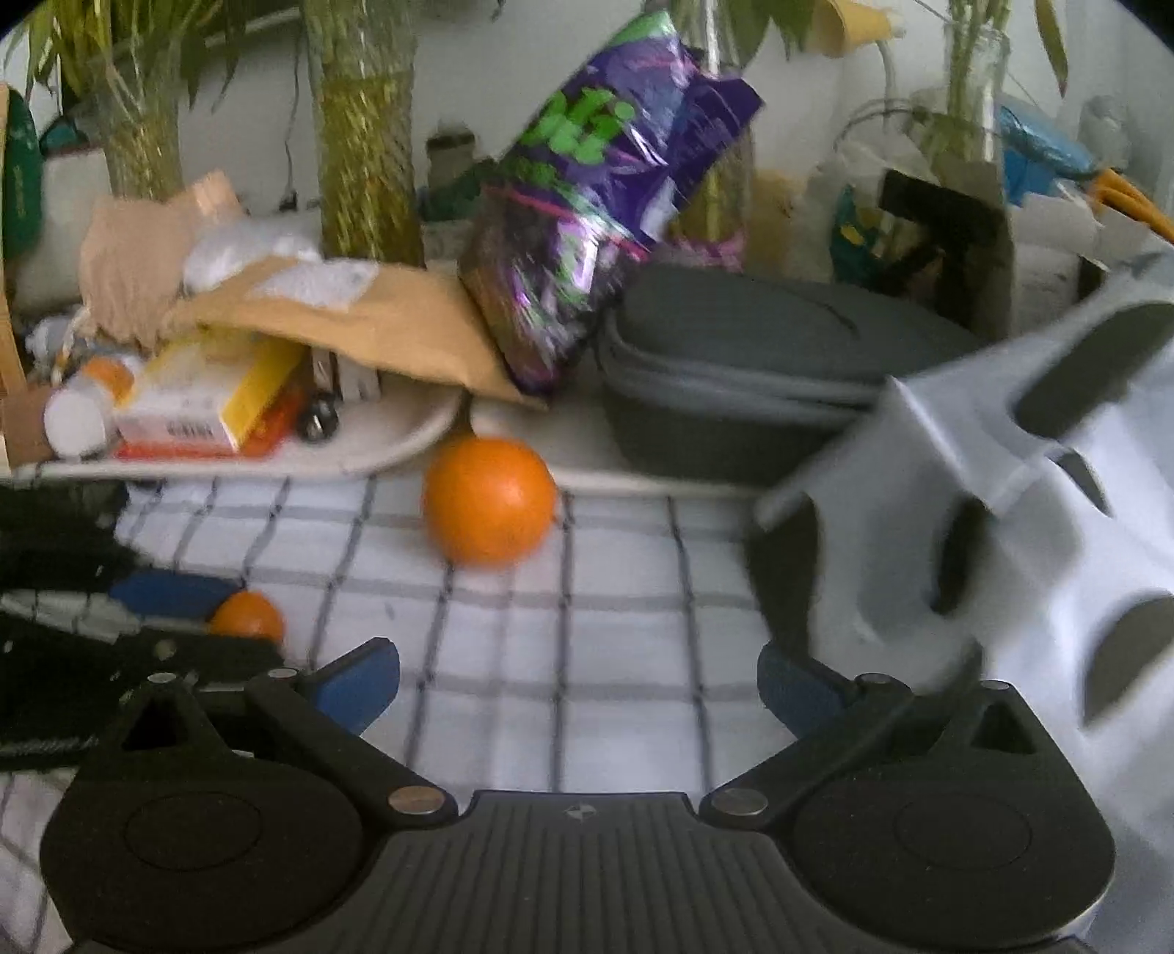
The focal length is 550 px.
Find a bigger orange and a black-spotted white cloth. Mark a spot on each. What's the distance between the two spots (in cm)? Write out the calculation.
Bigger orange: pixel (489, 500), depth ≈ 19.0 cm
Black-spotted white cloth: pixel (1028, 514), depth ≈ 12.1 cm
Difference in the image plane ≈ 16.2 cm
Depth difference = 19.0 - 12.1 = 6.9 cm
Total distance = sqrt(difference in the image plane^2 + depth difference^2) = sqrt(16.2^2 + 6.9^2) = 17.6 cm
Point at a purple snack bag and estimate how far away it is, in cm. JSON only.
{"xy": [610, 221], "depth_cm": 24.3}
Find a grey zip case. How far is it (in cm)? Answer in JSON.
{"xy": [749, 368], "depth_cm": 19.4}
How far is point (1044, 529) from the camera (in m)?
0.12
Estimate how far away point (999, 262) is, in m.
0.23
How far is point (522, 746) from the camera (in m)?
0.16
